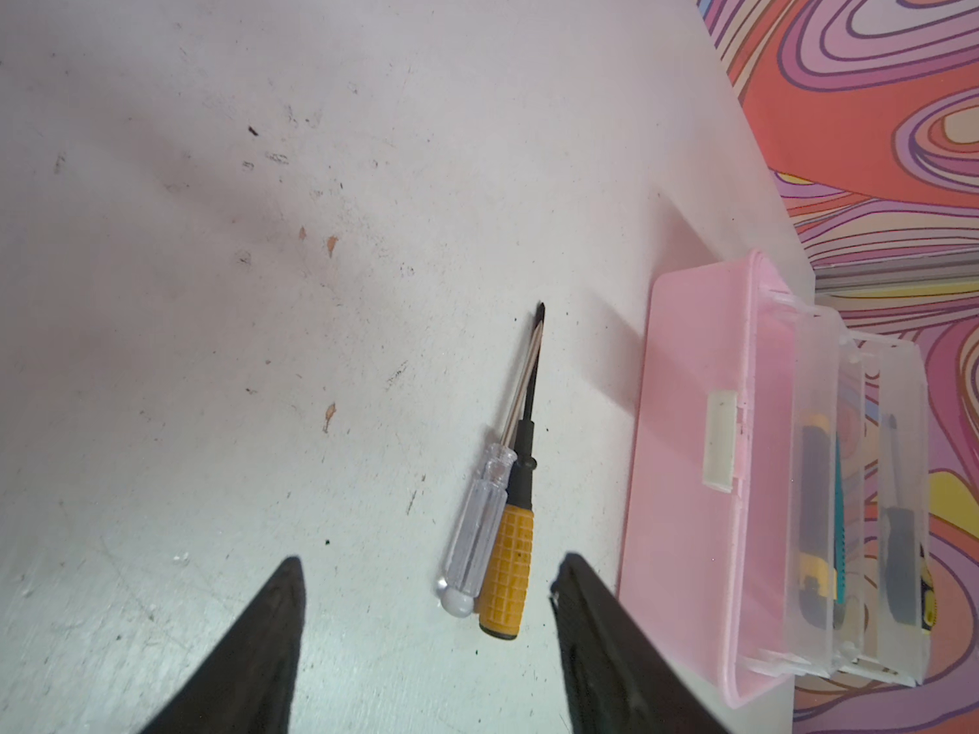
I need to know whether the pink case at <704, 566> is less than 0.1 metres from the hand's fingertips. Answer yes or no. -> no
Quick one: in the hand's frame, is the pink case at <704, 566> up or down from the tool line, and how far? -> 14.8 centimetres down
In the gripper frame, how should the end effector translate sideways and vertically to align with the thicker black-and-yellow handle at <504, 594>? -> 3.8 centimetres to the right, 10.7 centimetres down
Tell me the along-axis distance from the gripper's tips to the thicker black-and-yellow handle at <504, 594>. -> 7.2 centimetres
